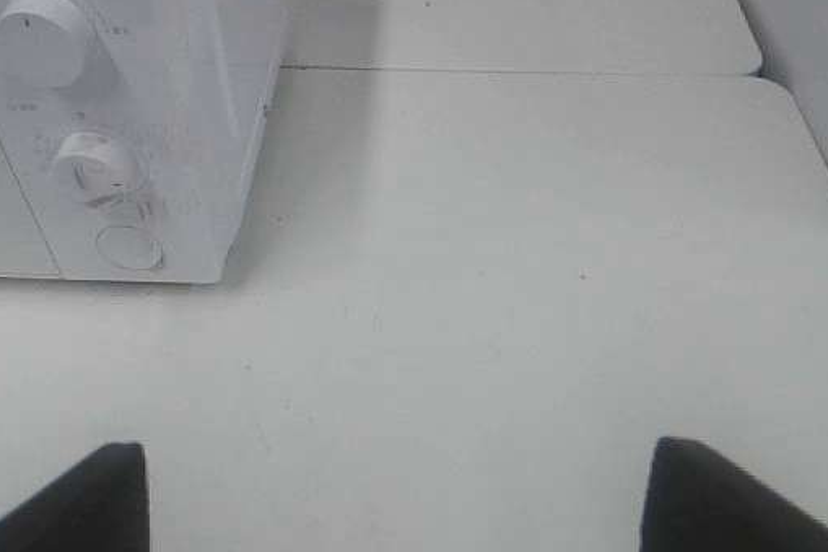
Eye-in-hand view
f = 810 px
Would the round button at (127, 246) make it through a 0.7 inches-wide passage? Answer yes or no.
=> No
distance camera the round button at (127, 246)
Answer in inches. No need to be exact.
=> I'd estimate 18 inches.
